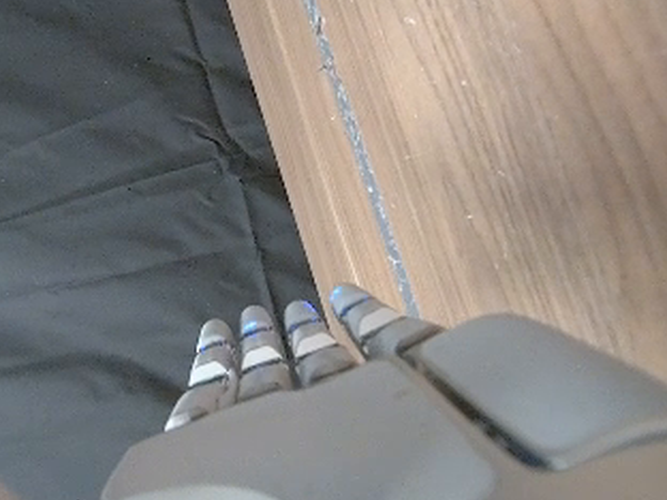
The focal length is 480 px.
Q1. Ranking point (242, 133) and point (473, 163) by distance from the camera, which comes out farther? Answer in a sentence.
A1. It's point (242, 133).

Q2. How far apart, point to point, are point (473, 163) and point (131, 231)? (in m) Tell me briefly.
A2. Estimated: 0.470 m.

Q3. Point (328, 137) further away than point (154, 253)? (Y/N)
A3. N

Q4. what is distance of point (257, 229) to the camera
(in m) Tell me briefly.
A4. 0.603 m or so.

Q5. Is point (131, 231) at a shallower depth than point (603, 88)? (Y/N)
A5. N

